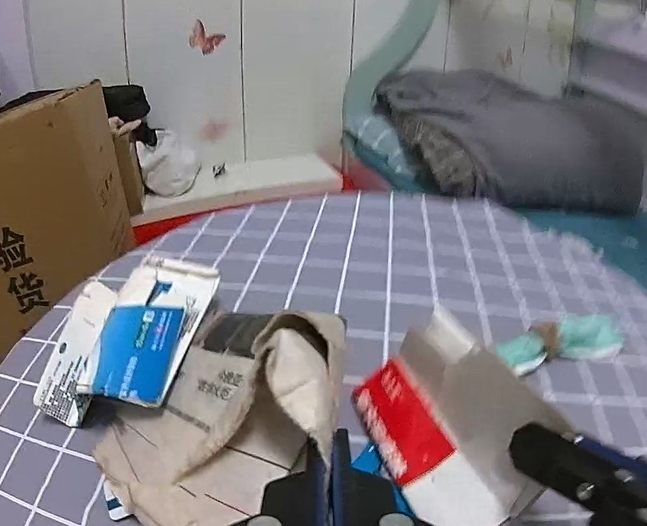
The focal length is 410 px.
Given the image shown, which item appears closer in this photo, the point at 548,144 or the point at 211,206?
the point at 548,144

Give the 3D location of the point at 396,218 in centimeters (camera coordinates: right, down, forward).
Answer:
(6.9, -4.4, 38.7)

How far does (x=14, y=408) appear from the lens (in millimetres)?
193

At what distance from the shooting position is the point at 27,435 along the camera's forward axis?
0.581 ft

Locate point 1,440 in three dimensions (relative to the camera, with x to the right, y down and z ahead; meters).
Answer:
(-0.195, 0.094, 0.172)

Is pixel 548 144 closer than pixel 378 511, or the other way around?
pixel 378 511

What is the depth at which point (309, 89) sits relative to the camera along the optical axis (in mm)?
1448

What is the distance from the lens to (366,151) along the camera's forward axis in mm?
1443

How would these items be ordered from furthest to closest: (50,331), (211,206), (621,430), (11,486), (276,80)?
1. (276,80)
2. (211,206)
3. (50,331)
4. (621,430)
5. (11,486)

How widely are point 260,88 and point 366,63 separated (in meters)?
0.401

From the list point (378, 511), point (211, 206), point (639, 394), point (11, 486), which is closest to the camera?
point (378, 511)

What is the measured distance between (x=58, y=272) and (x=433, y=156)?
0.977 meters

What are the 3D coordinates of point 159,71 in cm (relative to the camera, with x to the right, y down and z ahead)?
(-55.6, -68.9, 124.5)

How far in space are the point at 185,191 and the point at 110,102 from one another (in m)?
0.396

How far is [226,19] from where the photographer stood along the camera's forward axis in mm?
1222

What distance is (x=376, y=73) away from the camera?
1451mm

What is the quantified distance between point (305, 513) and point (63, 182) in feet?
2.727

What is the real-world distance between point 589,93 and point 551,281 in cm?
184.6

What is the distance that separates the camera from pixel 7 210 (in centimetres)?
66.3

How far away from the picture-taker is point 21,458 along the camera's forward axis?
6.46 inches

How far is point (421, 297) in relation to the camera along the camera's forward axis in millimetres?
284

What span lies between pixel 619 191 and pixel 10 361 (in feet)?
5.061

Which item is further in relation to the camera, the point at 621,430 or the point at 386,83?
the point at 386,83
